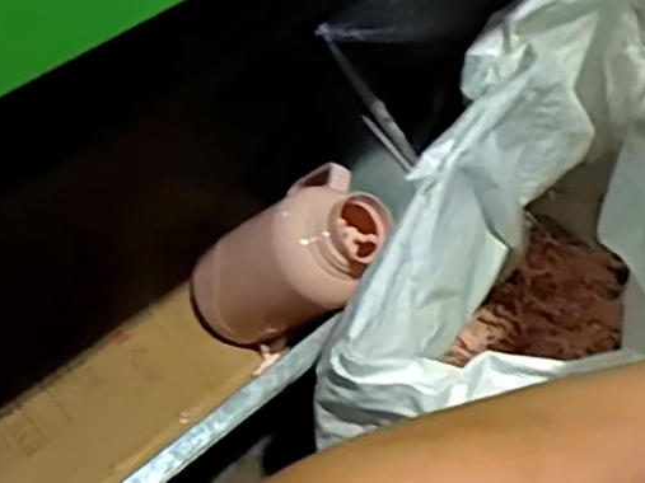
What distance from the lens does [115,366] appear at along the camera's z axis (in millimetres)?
961

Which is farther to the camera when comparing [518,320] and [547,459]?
[518,320]

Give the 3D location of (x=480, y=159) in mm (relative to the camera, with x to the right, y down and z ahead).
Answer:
(158, -82, 904)

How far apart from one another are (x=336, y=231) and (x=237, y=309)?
17.3 cm

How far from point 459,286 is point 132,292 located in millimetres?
437

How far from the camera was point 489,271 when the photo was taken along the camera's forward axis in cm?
101.4

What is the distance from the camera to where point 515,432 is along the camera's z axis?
15.67 inches

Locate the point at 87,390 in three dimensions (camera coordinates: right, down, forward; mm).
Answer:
(-252, 160, 947)

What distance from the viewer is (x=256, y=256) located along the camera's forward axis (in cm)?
91.7

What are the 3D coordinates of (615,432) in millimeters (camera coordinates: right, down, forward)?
(127, 83, 395)

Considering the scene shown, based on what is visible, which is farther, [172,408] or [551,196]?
[551,196]

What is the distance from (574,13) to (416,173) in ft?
1.553

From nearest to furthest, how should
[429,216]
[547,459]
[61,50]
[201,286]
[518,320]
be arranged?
[547,459] < [61,50] < [429,216] < [201,286] < [518,320]

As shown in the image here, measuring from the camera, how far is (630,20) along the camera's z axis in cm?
112.7

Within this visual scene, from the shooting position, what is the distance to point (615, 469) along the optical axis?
0.396m

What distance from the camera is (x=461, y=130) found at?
35.95 inches

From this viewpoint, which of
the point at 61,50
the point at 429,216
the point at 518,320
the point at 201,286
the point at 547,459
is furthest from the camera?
the point at 518,320

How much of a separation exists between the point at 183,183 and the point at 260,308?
0.208m

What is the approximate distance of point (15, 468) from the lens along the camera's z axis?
0.894 meters

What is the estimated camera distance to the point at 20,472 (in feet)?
2.934

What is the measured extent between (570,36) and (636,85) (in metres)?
0.200

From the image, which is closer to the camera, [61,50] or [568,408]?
[568,408]

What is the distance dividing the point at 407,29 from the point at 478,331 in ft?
1.353
